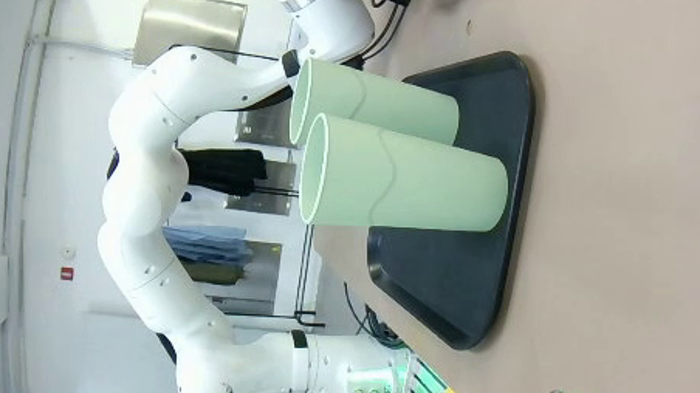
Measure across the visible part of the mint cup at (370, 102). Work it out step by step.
Actual size ~ 16.7 cm
Opposite edges: (291, 102), (456, 102)
Size in the image = 456 - 291 = 165 px
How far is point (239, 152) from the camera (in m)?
3.924
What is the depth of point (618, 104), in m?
0.334
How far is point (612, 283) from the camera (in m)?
0.330
